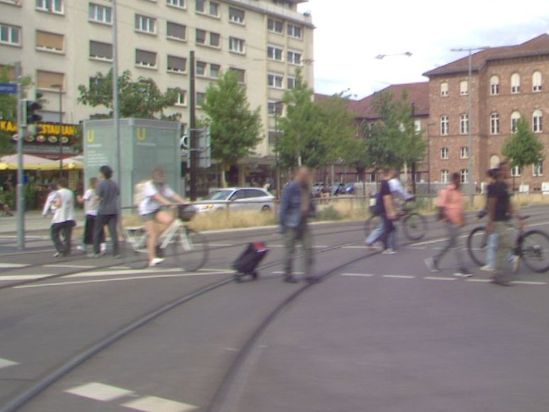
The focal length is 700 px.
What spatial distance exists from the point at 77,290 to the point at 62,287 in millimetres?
505

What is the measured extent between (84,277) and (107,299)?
256 centimetres

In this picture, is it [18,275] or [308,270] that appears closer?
[308,270]

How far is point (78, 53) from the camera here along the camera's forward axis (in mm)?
54972

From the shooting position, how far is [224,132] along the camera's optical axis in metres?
39.6

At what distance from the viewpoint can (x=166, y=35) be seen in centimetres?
6119

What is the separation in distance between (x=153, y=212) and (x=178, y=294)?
10.4 feet

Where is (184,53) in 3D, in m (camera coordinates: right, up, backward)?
(-7.66, 12.96, -62.81)

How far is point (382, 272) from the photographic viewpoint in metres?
12.0

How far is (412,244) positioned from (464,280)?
6.64 metres

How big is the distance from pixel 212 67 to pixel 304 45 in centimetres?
1417

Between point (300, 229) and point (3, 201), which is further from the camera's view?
point (3, 201)

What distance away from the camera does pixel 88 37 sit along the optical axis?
55621 mm

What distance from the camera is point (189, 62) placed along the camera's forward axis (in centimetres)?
6319

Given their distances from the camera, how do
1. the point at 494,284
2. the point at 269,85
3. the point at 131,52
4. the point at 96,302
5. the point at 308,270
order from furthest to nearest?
the point at 269,85, the point at 131,52, the point at 308,270, the point at 494,284, the point at 96,302

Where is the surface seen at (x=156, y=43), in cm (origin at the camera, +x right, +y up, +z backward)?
(-972, 1316, -6048)

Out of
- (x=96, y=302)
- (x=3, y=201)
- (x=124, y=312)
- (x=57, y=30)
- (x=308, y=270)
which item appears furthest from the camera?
(x=57, y=30)

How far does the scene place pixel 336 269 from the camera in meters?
12.7

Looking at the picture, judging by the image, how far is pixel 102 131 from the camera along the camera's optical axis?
33222 millimetres

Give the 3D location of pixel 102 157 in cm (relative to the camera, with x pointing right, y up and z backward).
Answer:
(-769, 215, -3321)

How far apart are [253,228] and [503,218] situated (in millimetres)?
13298

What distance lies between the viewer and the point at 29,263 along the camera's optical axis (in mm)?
14472
